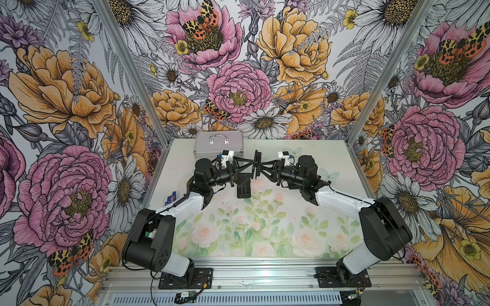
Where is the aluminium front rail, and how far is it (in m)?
(150, 279), 0.724 m
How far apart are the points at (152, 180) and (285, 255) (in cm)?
81.6
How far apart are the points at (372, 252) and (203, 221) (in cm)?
68.0
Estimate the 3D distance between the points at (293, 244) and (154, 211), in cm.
60.2
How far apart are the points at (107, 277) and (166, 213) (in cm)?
55.4
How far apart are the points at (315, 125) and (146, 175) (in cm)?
102.3
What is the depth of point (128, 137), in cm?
90.2
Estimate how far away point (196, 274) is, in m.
0.760
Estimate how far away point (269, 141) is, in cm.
128.1
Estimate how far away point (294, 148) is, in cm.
121.0
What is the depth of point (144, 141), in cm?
104.8
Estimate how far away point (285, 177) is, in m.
0.745
